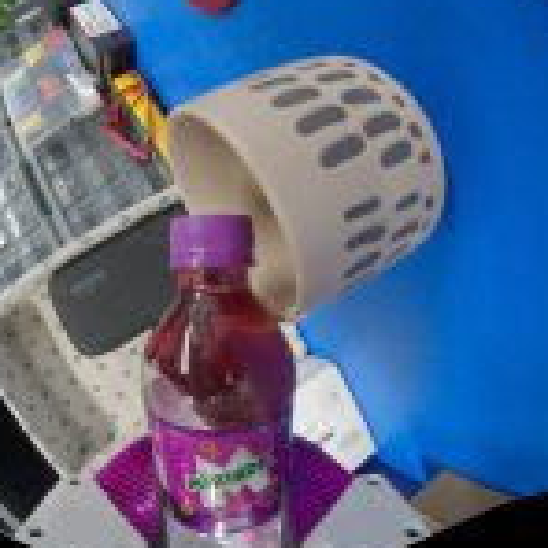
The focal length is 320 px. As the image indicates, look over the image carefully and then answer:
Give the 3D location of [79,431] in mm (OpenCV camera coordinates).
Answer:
(-256, 212, 341)

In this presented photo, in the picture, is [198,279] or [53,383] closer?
[198,279]

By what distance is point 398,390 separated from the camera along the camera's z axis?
0.253 meters

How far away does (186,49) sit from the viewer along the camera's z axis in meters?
0.230

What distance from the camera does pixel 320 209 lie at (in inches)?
3.40

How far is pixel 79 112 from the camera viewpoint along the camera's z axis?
1.092 ft

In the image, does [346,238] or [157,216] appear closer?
[346,238]

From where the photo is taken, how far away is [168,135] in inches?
4.61

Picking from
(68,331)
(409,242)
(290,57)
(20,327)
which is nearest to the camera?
(409,242)

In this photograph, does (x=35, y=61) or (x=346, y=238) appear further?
(x=35, y=61)

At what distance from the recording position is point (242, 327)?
0.095 m

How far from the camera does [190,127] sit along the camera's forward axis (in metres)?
0.118

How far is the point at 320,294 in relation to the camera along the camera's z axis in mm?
103

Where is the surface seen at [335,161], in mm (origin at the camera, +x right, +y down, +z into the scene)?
(18, -32, 87)

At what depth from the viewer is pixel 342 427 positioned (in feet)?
1.103

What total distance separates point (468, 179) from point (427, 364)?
13.6 centimetres

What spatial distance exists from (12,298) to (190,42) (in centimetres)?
32.1

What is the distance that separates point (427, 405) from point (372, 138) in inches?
8.39

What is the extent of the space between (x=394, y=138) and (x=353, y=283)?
2.10 inches

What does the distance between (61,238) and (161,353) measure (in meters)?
0.379

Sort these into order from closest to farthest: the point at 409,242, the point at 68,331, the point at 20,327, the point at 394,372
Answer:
the point at 409,242 < the point at 394,372 < the point at 68,331 < the point at 20,327

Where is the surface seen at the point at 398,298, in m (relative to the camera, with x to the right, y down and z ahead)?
(0.082, 0.014, 0.202)

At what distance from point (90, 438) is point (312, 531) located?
0.411 meters
